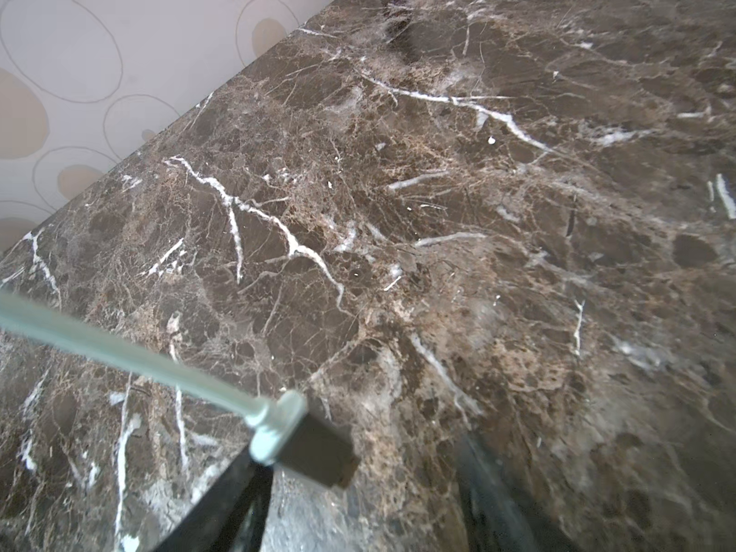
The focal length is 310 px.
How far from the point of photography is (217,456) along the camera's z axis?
0.169 metres

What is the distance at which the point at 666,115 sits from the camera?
18.1 cm

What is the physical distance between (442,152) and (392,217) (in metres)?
0.061

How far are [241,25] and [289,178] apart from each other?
33.0 centimetres

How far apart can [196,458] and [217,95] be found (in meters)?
0.398

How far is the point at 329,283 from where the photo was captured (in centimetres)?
19.9

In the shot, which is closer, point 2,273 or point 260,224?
point 260,224

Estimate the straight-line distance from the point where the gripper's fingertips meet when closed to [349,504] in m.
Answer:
0.064

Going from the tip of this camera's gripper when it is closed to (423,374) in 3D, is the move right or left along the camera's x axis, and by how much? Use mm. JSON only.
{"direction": "right", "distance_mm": 30}

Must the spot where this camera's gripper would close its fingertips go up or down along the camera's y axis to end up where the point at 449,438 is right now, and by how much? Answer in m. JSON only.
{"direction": "down", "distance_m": 0.018}

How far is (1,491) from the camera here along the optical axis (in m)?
0.203

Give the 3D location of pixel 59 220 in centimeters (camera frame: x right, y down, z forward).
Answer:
(-37.4, -6.4, 37.0)

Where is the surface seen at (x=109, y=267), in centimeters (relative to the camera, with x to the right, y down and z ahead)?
(-24.3, -0.8, 28.8)

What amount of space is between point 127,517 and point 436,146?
285mm

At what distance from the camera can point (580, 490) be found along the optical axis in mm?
118

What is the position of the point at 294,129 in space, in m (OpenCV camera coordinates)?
(-0.072, -0.134, 0.299)

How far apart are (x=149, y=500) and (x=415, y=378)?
0.158 m

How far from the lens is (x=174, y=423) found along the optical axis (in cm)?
18.7

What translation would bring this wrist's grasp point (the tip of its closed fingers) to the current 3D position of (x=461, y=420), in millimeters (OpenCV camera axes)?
(44, 12, 46)

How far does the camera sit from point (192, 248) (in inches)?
10.29

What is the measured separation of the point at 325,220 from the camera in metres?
0.228

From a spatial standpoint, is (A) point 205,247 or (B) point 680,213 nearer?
(B) point 680,213

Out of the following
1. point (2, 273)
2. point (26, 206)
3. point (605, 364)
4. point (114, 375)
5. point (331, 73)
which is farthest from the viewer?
point (26, 206)

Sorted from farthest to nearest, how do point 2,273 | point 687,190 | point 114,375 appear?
1. point 2,273
2. point 114,375
3. point 687,190

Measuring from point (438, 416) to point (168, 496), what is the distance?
15.0cm

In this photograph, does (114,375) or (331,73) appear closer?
(114,375)

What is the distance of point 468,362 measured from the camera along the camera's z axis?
0.496 ft
